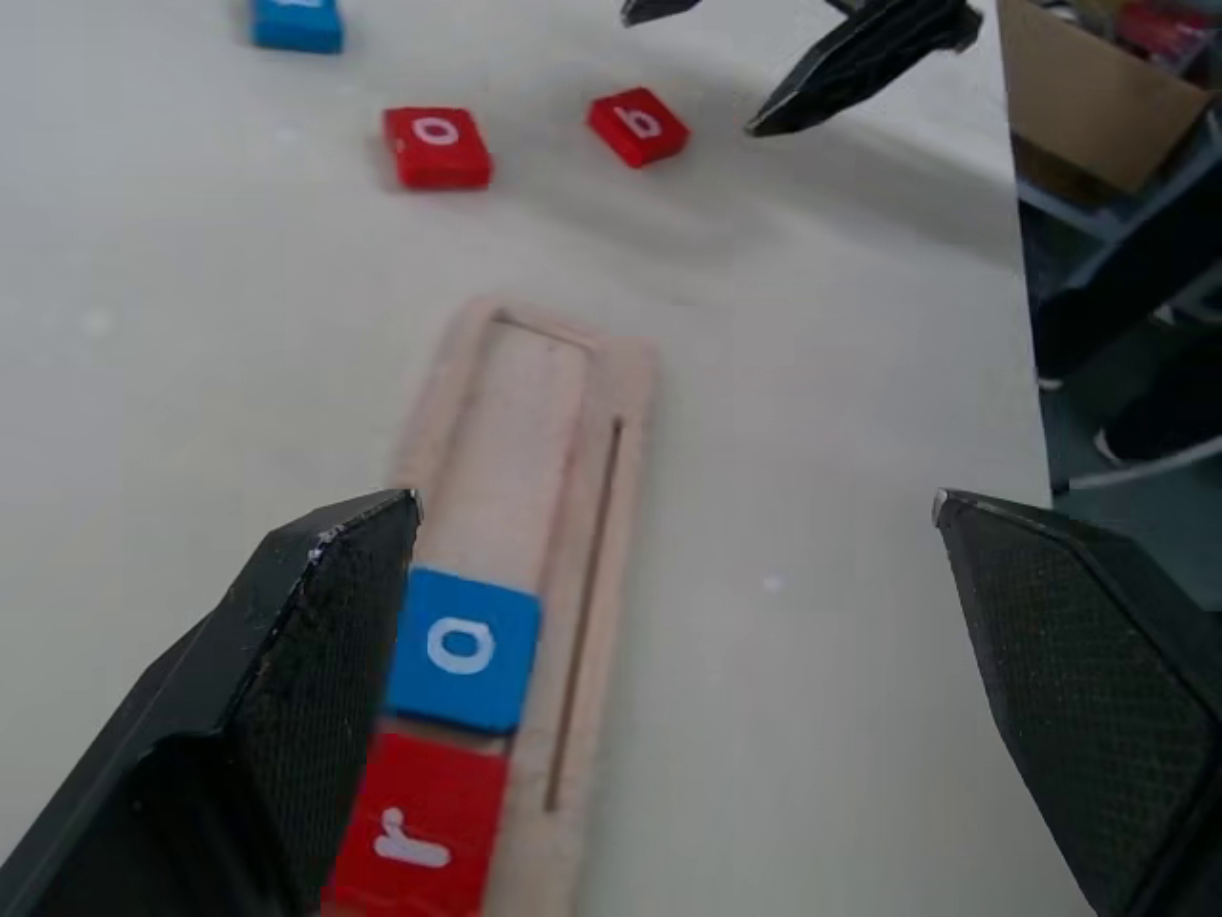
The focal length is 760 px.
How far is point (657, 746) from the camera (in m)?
0.17
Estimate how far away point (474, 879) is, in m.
0.14
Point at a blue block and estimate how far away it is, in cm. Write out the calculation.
Position in the image: (468, 635)
Edges: (448, 720), (478, 584)
Size in the image = sqrt((478 - 448)^2 + (720 - 584)^2) = 139 px
True size: about 3.0 cm
Depth = focal length * true size / size in the image = 760 * 3.0 / 139 = 16.4 cm
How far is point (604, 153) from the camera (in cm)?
27.1
